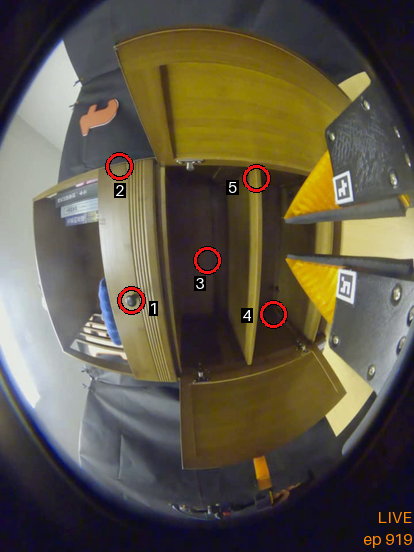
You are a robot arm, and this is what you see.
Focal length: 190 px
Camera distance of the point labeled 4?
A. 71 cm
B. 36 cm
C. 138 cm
A
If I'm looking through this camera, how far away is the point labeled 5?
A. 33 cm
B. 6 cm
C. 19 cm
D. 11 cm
A
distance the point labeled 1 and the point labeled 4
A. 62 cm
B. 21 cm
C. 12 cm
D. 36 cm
A
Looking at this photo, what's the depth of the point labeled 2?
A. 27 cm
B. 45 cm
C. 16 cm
A
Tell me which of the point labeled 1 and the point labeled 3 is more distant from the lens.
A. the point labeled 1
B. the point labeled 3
B
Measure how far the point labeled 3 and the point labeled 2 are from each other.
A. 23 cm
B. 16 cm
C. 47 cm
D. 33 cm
C
